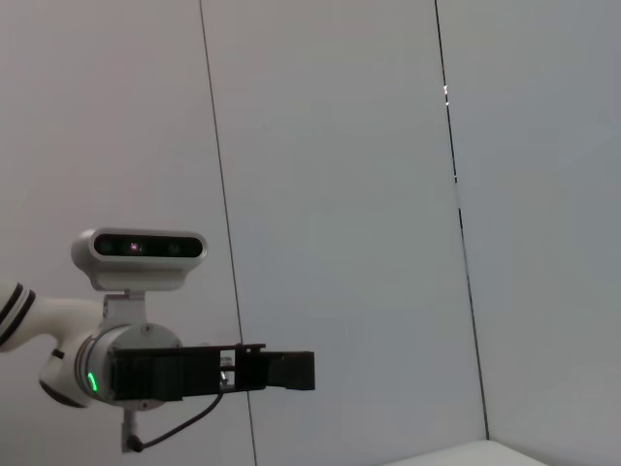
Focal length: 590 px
How far is pixel (591, 421) from where the picture was taken? [inches] Tell me briefly. Answer: Roughly 34.0 inches from the viewpoint.
Depth to pixel (599, 388), please. [inches] Tell me briefly. Answer: Around 33.4 inches.
Find the distance between pixel (67, 248) and the camera. [inches] Answer in a sentence. Answer: It's roughly 33.3 inches from the lens.
the depth at pixel (383, 320)? [inches] Tell me briefly. Answer: 39.8 inches or so.
Could you check if pixel (508, 431) is closer to the camera than 30 inches? Answer: Nope.
How far is pixel (474, 154) from where the picture was taken? [inches] Tell me briefly. Answer: Depth: 40.1 inches.
distance camera pixel (484, 445)
[inches] Tell me briefly. Answer: Approximately 40.2 inches.
